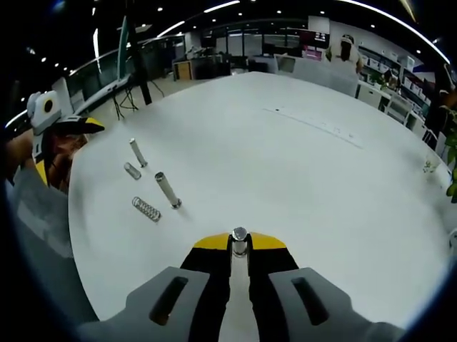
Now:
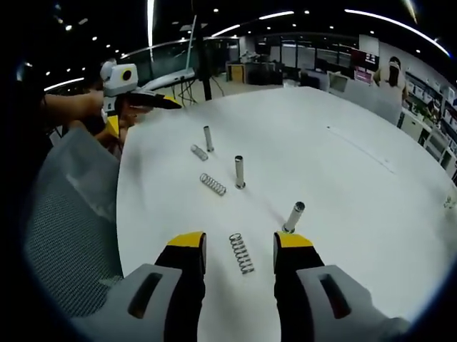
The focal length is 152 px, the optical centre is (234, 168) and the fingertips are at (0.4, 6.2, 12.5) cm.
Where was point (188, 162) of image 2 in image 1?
[122, 185]
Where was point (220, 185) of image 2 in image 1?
[153, 209]
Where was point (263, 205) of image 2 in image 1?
[204, 224]
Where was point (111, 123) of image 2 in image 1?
[38, 170]
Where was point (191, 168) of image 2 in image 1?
[125, 191]
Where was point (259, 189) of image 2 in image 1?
[198, 202]
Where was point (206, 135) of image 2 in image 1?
[134, 150]
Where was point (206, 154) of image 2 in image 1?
[138, 171]
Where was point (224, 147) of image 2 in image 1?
[158, 157]
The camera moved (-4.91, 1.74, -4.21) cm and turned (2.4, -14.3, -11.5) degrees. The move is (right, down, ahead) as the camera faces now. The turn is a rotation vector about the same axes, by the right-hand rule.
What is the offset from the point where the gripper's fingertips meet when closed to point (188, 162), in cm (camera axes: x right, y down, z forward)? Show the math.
Match in image 1: (122, 185)
Lens distortion: too large to triangulate
Depth ~ 30.4 cm
Right of the camera ~ -9.6 cm
Down from the camera ~ -1.2 cm
Offset = (right, down, depth) - fingertips = (-9.6, -1.2, 30.4) - (0.4, 6.2, 12.5) = (-10.0, -7.4, 17.9) cm
Between the fingers? no
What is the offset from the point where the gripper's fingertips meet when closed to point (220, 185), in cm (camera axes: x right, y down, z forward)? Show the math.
Match in image 1: (153, 209)
Lens distortion: too large to triangulate
Depth ~ 24.0 cm
Right of the camera = (x - centre x) * depth / focal length = (220 - 234) * 24.0 / 152 = -2.2 cm
Down from the camera = (y - centre y) * depth / focal length = (185 - 168) * 24.0 / 152 = 2.7 cm
Offset = (right, down, depth) - fingertips = (-2.2, 2.7, 24.0) - (0.4, 6.2, 12.5) = (-2.6, -3.5, 11.5) cm
Between the fingers? no
